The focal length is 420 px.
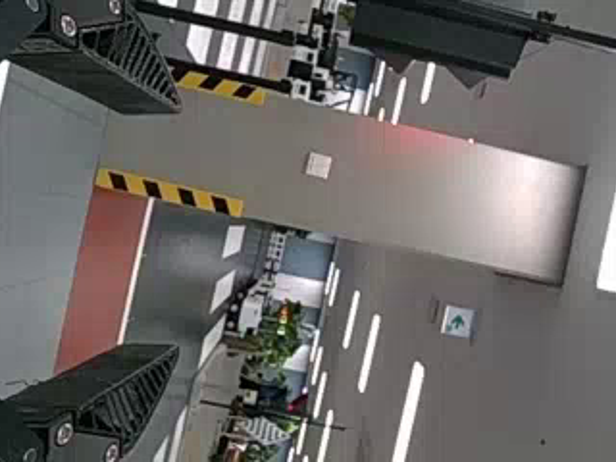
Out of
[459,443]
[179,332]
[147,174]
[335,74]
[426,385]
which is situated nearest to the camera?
[147,174]

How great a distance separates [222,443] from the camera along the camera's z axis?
7.678 meters

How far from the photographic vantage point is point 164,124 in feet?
7.426

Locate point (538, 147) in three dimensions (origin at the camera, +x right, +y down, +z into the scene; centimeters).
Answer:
(164.4, -60.0, 287.2)

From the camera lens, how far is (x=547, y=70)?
295.6cm

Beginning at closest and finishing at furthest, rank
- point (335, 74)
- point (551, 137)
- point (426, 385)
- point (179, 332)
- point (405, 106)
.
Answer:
point (551, 137), point (426, 385), point (179, 332), point (405, 106), point (335, 74)

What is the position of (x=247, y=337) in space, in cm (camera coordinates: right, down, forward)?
(-108.8, 193.7, 762.4)

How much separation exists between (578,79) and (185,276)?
3790mm

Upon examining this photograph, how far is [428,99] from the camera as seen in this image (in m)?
6.138

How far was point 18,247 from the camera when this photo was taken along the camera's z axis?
1748mm

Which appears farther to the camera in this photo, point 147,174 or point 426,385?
point 426,385

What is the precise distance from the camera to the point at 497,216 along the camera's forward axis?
230.8 cm

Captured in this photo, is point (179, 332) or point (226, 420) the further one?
point (226, 420)

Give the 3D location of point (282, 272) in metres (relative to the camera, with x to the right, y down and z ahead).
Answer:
(-0.500, 0.814, 8.249)

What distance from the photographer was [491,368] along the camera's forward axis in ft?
9.454

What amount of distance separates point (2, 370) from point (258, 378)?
254.68 inches

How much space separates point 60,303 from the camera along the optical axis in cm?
212.8

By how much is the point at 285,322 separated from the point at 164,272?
4.445m

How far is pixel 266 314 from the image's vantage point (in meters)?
7.920

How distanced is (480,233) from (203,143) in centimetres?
161.3

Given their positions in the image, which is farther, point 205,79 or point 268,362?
point 268,362

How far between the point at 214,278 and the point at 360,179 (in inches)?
155.15

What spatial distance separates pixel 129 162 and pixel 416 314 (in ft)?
11.386
